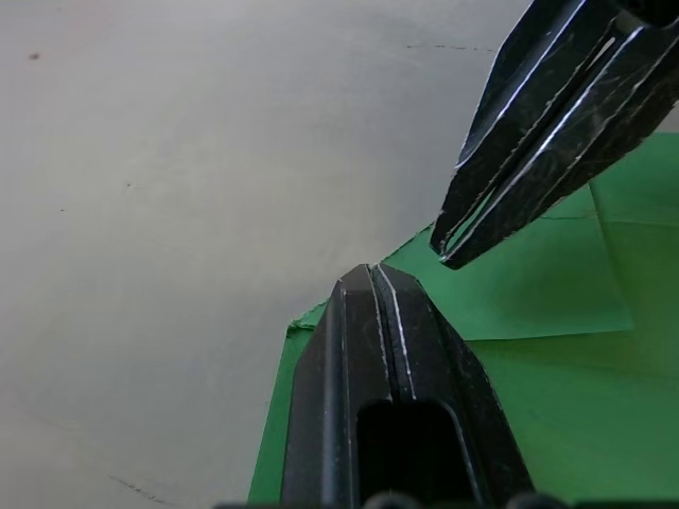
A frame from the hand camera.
Distance, the surface at (408, 352) to the surface at (285, 356)? (in m) Answer in JSON.
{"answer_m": 0.040}
Let me know how far beyond the surface at (421, 322) the surface at (35, 363) sits along the viewing direction. (in m) Answer in JSON.
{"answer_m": 0.029}
How long would a straight line from the surface at (256, 161) to the surface at (421, 322) be? (in m) Answer in JSON.
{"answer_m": 0.078}
